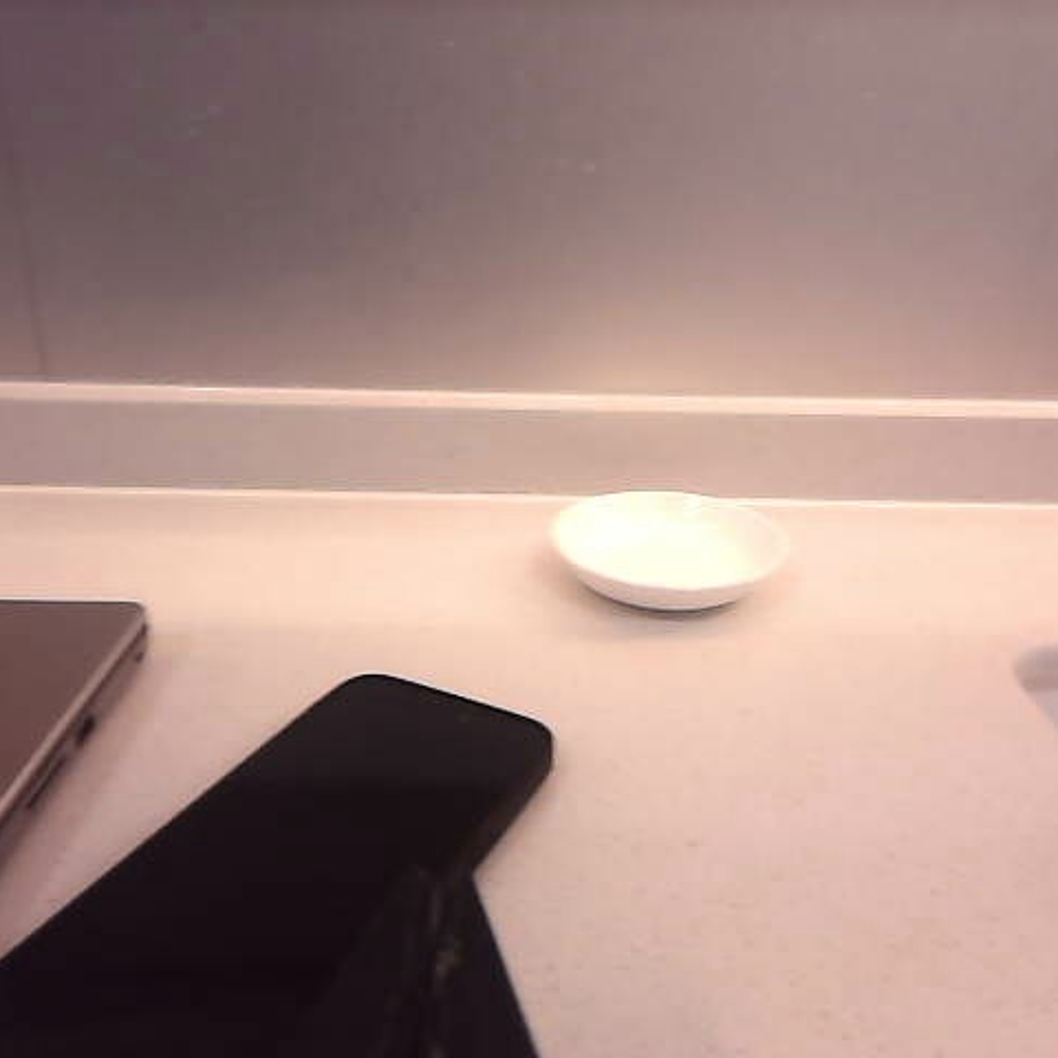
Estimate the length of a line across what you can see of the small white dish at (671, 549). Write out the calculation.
Real size ≈ 10.2 cm
Edge pixels: (554, 552), (787, 552)
Size in the image = 787 - 554 = 233 px
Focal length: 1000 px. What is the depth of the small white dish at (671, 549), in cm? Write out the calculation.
Depth = focal length * real size / size in the image = 1000 * 10.2 / 233 = 43.8 cm
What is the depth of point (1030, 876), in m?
0.28
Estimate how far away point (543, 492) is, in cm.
53.5
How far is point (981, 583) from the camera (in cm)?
45.6
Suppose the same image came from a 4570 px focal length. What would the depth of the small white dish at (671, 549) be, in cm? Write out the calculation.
Depth = focal length * real size / size in the image = 4570 * 10.2 / 233 = 200.1 cm
